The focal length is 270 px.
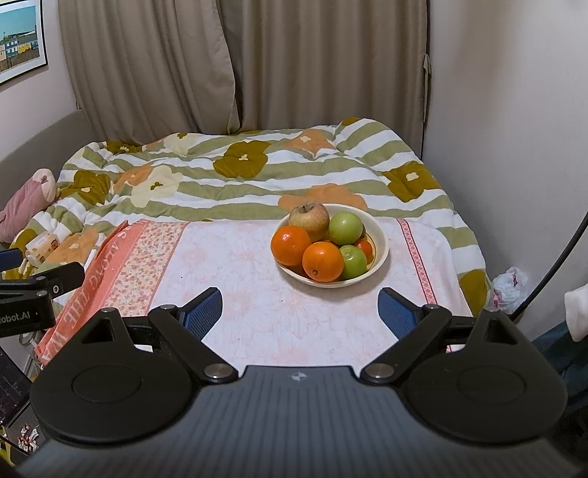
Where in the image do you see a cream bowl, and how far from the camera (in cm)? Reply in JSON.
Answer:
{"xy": [380, 254], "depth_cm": 44.7}

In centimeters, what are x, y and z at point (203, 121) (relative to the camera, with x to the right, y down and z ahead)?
(-51.4, -57.5, 137.4)

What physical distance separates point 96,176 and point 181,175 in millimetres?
515

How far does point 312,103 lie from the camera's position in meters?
1.42

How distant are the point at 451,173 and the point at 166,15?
67.39 inches

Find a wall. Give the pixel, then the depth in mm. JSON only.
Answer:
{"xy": [515, 129], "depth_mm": 655}

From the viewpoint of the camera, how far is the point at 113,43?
107.8 centimetres

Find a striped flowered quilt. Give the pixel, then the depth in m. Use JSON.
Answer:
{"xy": [257, 177], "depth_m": 1.058}

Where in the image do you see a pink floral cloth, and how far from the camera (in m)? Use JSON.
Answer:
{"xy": [239, 272], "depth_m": 0.461}

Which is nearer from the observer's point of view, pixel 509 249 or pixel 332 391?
pixel 332 391

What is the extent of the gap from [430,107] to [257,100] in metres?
0.95

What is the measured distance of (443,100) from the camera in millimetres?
1127

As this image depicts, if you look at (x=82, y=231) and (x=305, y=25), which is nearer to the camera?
(x=82, y=231)

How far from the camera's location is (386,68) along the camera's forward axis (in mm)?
1264

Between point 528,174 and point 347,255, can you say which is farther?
point 528,174

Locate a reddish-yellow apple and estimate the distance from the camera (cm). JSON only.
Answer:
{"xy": [309, 217], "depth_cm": 46.6}

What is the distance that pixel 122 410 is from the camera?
1.46 inches

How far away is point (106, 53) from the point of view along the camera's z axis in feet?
3.63

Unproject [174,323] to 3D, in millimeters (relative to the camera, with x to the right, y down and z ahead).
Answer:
(-40, 32, 80)

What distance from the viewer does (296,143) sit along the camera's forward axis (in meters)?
1.25

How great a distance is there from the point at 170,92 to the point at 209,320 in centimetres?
158.1

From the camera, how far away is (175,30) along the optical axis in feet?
3.52

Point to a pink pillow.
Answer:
(26, 206)
